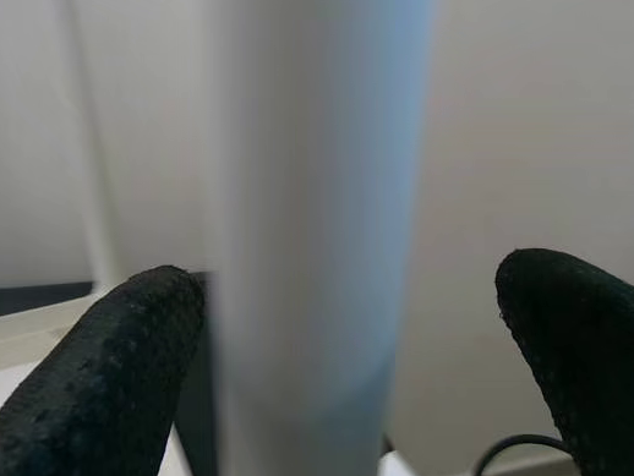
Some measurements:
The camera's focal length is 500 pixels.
Camera-to-pixel (x=94, y=329) range?
74mm
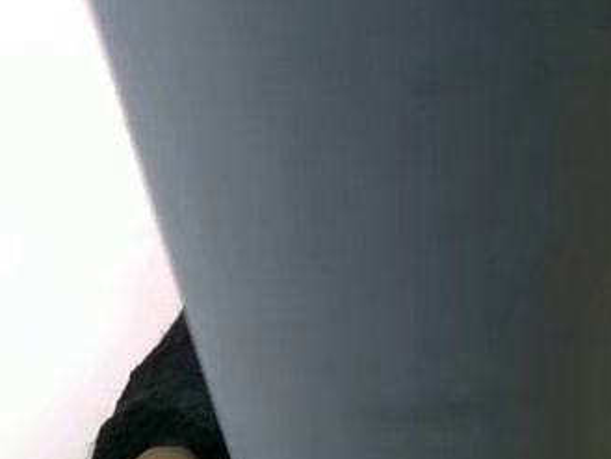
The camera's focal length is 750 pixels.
Camera-to-pixel (x=448, y=127) range?
45mm
